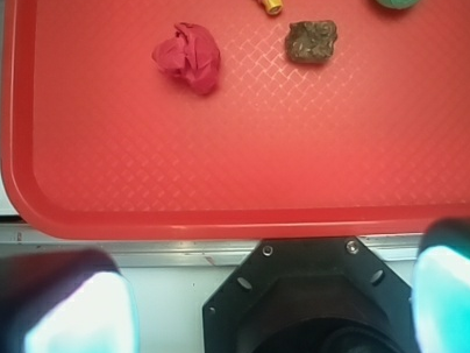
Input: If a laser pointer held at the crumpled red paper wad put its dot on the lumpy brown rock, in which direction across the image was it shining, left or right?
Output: right
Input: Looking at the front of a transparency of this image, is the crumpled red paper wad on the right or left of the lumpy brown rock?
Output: left
